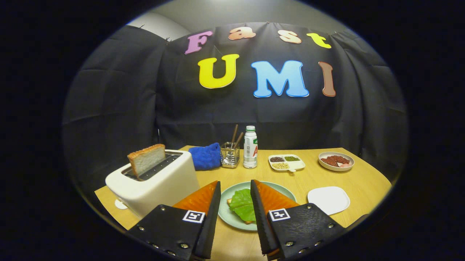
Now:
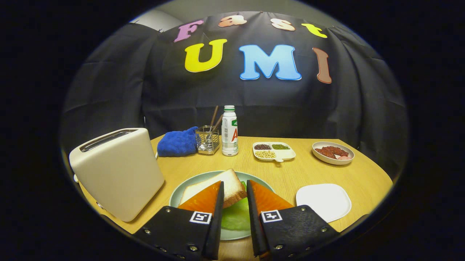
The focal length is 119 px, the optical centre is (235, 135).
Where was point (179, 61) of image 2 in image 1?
[193, 76]
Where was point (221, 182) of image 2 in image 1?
hidden
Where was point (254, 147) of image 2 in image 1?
[270, 160]
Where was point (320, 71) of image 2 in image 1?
[325, 85]
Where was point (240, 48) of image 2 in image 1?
[252, 65]
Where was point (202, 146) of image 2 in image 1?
[225, 161]
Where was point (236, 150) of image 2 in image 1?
[255, 163]
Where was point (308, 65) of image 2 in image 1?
[314, 80]
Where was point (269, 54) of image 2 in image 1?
[279, 71]
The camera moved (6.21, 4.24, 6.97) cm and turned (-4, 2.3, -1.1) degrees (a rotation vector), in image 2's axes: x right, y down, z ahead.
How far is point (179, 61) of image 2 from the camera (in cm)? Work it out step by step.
In image 1: (193, 76)
Lens distortion: too large to triangulate
Depth ~ 58.0 cm
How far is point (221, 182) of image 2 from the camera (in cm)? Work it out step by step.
In image 1: hidden, so can't triangulate
Depth ~ 14.7 cm
